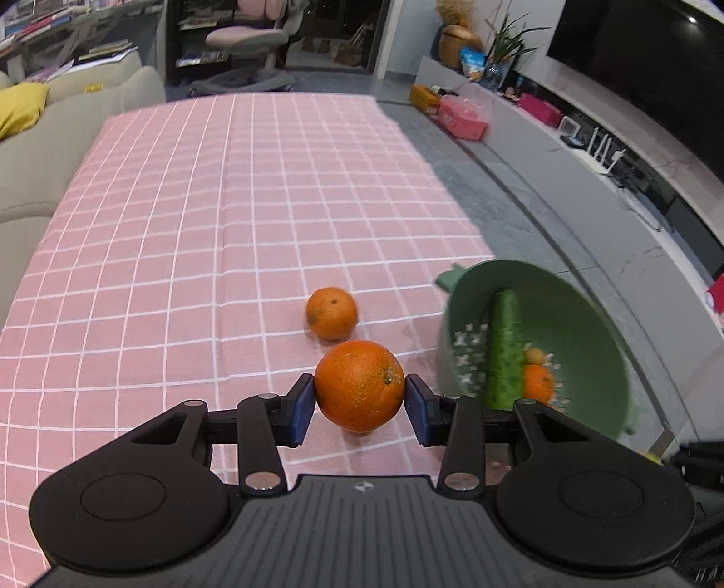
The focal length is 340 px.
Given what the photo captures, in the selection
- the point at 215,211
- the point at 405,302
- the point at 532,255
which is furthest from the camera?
the point at 532,255

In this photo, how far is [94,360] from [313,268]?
9.68 inches

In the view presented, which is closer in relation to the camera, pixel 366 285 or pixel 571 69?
pixel 366 285

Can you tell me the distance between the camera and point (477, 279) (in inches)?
11.47

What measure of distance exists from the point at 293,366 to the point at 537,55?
2.245 metres

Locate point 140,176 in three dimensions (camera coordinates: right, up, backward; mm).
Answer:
(-342, 184, -419)

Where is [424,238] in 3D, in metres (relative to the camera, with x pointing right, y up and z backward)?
(0.080, 0.070, -0.424)

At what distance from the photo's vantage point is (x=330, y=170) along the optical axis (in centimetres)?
49.2

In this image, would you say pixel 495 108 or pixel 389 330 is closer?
pixel 389 330

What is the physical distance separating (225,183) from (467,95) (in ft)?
6.604

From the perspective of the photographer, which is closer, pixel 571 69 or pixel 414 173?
pixel 414 173

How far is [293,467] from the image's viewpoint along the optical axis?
0.739 ft

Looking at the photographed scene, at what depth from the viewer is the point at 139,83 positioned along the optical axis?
83.3 centimetres

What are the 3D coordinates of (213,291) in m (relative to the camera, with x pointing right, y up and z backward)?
(-0.147, 0.003, -0.313)

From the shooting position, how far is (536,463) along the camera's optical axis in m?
0.060

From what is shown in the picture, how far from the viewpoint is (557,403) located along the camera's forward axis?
295 millimetres

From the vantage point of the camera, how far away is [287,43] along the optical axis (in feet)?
5.331

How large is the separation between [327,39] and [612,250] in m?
3.564

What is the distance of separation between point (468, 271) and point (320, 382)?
0.183 metres

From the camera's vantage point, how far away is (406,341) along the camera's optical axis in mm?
318

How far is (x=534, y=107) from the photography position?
1.543 meters

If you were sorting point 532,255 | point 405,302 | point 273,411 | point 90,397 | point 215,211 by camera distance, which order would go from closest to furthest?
1. point 273,411
2. point 90,397
3. point 405,302
4. point 215,211
5. point 532,255

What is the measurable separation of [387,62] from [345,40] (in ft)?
3.975
